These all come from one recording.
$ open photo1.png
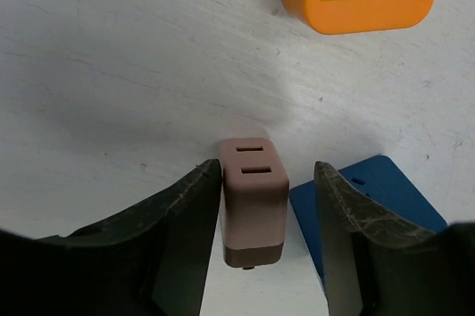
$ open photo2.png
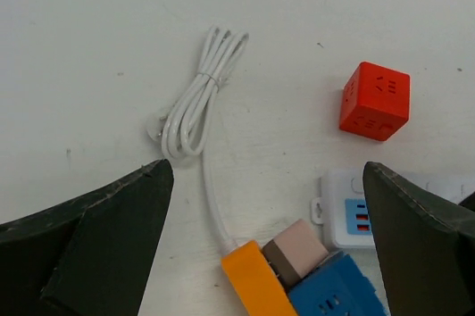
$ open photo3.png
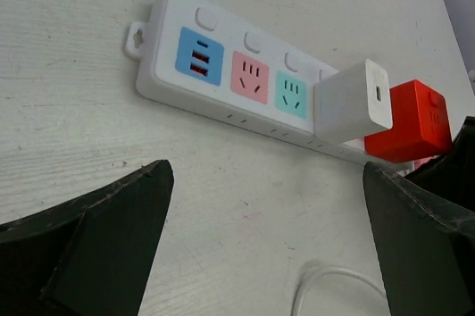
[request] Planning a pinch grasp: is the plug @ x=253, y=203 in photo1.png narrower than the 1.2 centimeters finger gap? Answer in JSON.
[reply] {"result": false}
